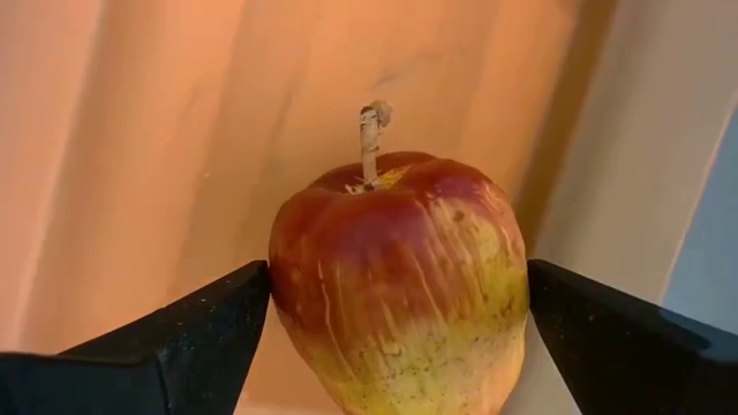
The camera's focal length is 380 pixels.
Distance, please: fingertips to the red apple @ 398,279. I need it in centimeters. 2.8
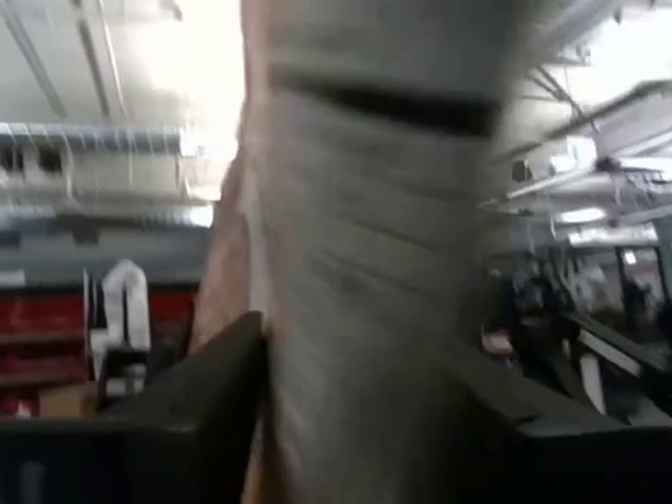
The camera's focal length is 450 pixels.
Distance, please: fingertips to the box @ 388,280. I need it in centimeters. 3.4
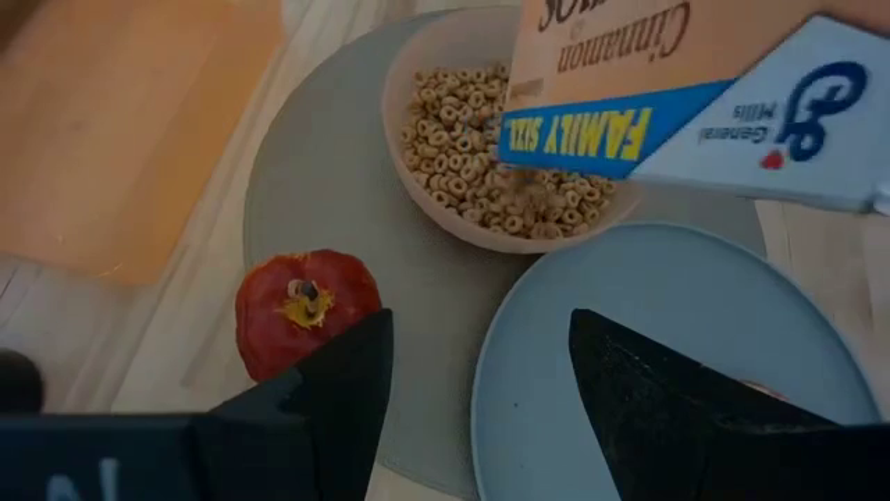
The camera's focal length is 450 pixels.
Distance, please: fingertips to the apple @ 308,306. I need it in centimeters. 11.6
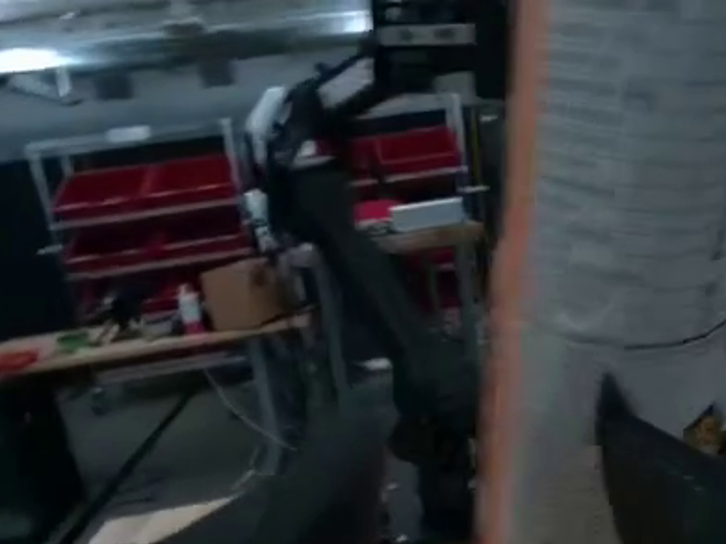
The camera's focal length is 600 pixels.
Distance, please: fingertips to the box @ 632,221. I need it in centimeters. 4.5
